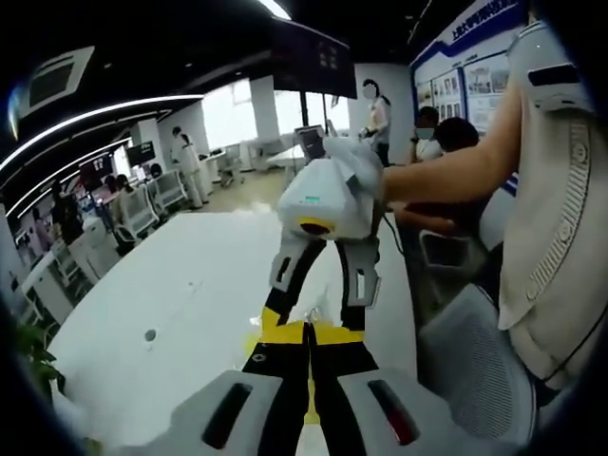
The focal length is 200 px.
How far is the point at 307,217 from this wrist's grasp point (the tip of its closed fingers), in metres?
0.060

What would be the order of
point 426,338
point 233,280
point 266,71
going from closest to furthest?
1. point 426,338
2. point 233,280
3. point 266,71

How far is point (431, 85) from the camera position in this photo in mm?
2199

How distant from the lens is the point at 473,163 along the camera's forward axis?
0.206 meters

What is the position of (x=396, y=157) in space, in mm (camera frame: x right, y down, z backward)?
(2009, -1594, -4057)

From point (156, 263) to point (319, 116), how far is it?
4.598 m

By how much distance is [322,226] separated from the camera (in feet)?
0.465

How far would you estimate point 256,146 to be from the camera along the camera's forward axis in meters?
4.625

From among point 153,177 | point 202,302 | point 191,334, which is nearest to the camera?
point 191,334

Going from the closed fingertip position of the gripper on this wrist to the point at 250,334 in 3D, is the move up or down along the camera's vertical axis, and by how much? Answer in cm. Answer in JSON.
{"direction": "down", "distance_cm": 17.6}

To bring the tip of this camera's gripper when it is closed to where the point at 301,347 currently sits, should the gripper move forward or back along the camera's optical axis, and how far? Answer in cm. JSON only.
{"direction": "back", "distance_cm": 4.4}

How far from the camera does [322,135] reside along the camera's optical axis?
1.021 meters

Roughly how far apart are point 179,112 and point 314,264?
661.2 centimetres

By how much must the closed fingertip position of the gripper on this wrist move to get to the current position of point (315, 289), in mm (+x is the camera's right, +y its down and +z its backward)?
(22, 99, -349)

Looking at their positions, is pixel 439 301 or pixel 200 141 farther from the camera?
pixel 200 141

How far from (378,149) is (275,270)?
239.6 cm

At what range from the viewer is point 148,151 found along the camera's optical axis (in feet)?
8.238

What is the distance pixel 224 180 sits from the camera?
169.83 inches

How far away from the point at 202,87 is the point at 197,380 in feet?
19.062

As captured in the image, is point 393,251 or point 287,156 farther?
point 287,156

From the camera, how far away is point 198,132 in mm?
4721

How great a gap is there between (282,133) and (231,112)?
1594 millimetres

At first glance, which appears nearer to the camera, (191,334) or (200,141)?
(191,334)

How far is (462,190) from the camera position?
0.226 metres

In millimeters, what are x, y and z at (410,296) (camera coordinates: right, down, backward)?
(239, 161, -405)

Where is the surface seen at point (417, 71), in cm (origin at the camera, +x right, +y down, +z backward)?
(215.5, -306.3, -261.3)

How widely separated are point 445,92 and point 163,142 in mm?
7374
